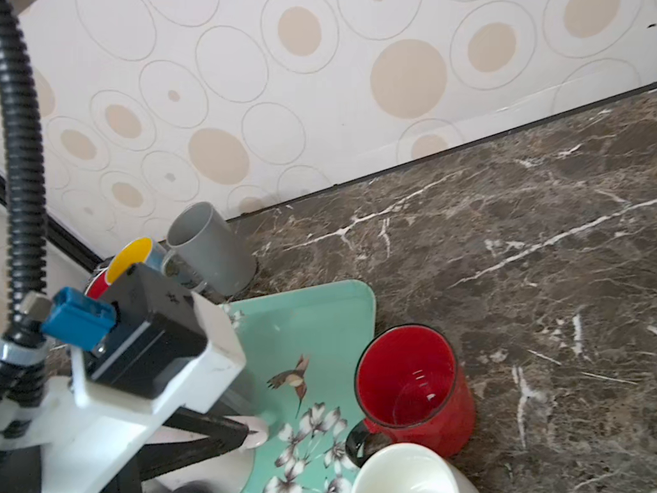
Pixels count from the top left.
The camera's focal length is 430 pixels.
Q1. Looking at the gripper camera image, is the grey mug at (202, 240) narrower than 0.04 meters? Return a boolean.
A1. False

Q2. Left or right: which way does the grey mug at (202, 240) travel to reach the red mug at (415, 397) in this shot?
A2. Right

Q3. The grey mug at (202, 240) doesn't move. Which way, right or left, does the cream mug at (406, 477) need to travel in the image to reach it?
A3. Left

